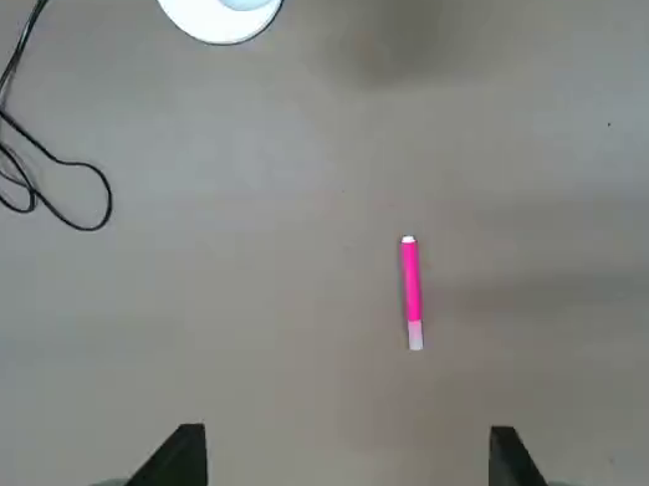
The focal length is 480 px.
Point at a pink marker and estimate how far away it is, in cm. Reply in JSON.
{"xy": [412, 276], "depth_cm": 55.1}
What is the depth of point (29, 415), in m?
0.598
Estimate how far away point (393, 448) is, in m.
0.600
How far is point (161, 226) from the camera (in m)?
0.552
